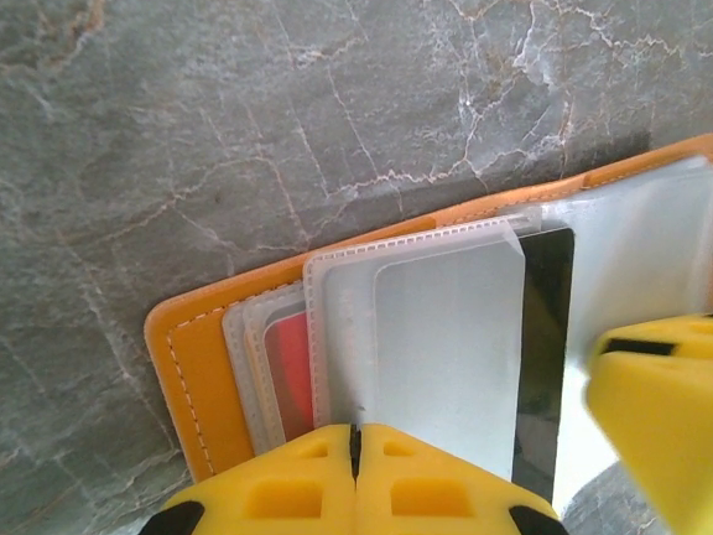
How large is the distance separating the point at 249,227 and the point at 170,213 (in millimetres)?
13

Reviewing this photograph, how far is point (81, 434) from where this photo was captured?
0.250ft

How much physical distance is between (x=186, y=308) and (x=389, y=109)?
5.1 cm

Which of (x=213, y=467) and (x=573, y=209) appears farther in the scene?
(x=573, y=209)

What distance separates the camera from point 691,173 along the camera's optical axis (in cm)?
13.4

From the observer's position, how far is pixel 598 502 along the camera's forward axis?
0.192m

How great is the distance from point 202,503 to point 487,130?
8.8 centimetres

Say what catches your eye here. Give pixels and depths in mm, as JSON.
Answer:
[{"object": "red card", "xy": [290, 370], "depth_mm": 89}, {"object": "dark card", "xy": [542, 344], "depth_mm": 116}]

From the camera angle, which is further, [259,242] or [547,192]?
[547,192]

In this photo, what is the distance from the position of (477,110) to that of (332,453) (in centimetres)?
7.3

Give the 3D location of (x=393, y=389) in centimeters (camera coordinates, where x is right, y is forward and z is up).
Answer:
(0.7, 9.9, -2.5)

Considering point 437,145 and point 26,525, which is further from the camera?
point 437,145

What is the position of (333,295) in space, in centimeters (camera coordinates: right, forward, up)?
(-0.4, 8.7, -0.5)

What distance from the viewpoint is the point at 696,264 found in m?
0.147

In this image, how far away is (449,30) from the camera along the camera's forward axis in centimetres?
9.2

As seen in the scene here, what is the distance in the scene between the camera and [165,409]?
0.083 metres

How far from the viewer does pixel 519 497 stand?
65 mm

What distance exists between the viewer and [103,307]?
7.3cm
